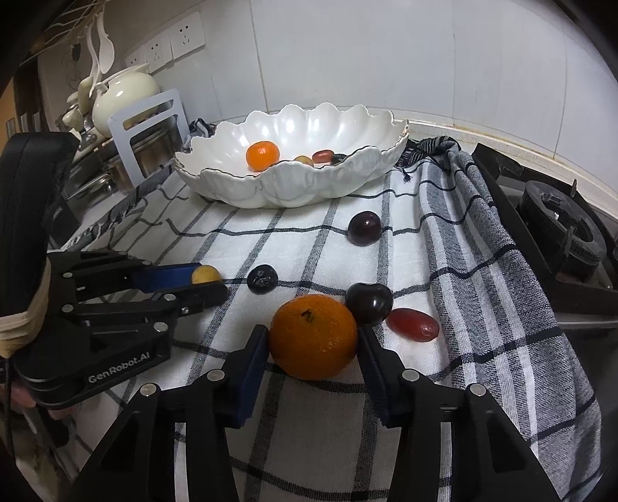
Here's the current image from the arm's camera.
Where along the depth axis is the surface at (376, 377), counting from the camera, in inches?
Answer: 3 in
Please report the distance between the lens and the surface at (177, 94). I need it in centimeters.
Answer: 33 cm
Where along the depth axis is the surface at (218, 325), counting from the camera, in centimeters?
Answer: 15 cm
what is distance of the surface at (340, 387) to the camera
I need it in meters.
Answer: 0.12 m
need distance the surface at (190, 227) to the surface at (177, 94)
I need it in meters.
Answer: 0.35 m
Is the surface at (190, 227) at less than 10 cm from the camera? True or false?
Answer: False
